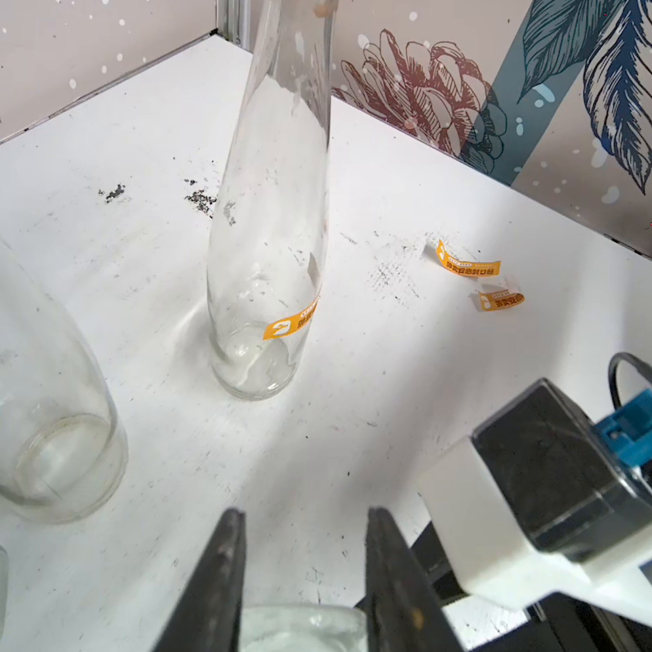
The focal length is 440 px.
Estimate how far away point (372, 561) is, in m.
0.081
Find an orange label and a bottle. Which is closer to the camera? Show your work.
Orange label: at (283, 328), depth ~ 27.5 cm
Bottle: at (269, 227), depth ~ 22.6 cm
Comparison: 22.6 < 27.5
Closer to the camera: bottle
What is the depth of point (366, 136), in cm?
59.9
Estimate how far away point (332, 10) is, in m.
0.169
